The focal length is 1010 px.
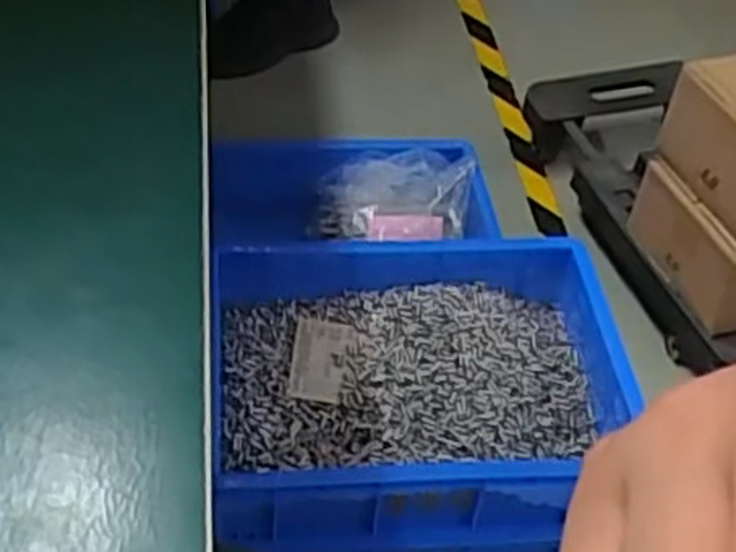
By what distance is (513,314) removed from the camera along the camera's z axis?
1.05 meters

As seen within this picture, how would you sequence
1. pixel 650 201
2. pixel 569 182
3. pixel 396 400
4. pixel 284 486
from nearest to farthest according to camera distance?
pixel 284 486, pixel 396 400, pixel 650 201, pixel 569 182

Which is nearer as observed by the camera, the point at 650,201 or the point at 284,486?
the point at 284,486

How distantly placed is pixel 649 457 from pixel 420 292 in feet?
2.98

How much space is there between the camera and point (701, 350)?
1.24m

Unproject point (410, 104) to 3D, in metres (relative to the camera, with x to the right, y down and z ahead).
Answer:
(0.064, -0.259, 1.541)

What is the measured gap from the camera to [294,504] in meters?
0.87

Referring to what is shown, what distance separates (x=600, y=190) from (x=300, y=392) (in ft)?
1.86

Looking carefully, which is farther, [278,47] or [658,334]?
[278,47]

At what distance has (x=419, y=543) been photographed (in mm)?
931

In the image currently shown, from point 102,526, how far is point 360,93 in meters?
1.36

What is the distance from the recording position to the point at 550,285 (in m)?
1.10

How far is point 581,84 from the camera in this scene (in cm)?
149.3

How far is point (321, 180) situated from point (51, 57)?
0.97 m

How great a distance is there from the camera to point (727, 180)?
3.572ft

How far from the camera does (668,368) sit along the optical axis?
1.26 m

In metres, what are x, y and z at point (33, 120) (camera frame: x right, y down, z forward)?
(-0.102, -0.047, 0.308)

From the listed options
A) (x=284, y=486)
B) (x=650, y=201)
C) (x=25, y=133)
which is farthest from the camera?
(x=650, y=201)

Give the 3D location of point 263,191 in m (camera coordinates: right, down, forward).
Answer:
(-0.132, -0.106, 1.281)

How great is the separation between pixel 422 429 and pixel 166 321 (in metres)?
0.70

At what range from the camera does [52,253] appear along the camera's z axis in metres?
0.27

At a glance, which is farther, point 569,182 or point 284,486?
point 569,182

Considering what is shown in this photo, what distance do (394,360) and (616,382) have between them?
0.22 m
